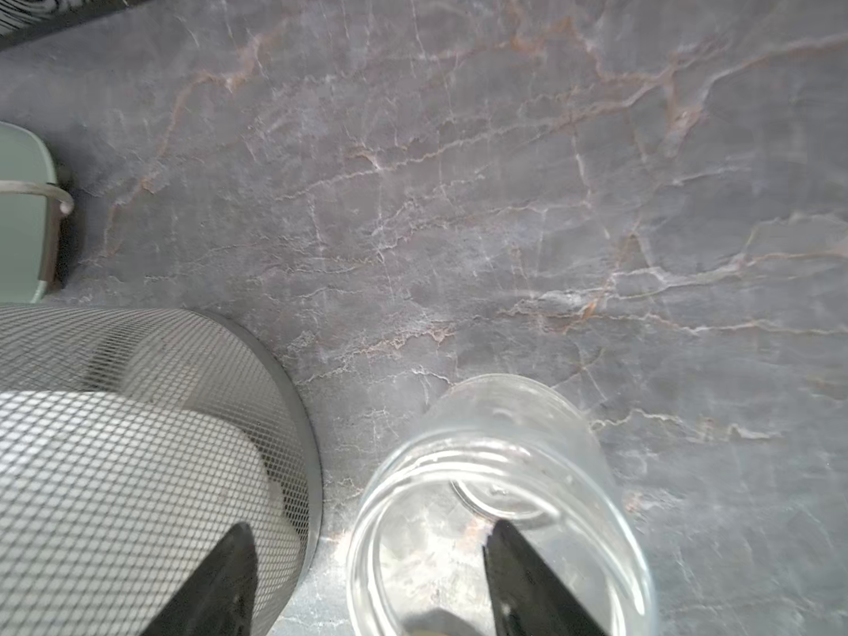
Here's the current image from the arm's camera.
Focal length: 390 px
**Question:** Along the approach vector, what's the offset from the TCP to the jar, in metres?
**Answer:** 0.065m

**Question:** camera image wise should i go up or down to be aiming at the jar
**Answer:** Down

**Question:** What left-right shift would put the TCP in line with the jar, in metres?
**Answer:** 0.028m right

